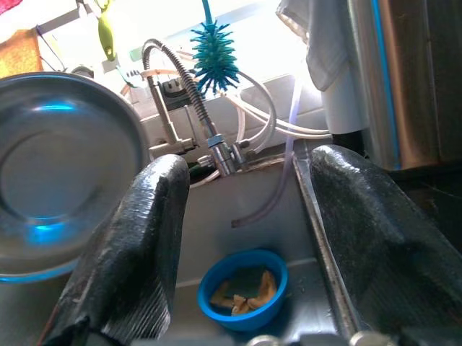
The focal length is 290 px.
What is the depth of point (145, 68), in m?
0.497
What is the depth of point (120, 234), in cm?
5.8
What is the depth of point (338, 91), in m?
0.366
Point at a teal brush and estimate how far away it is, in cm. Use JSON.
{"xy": [217, 70], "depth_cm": 34.9}
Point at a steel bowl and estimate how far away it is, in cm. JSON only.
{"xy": [74, 143], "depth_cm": 29.8}
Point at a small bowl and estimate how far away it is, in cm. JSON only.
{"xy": [250, 321], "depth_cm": 42.7}
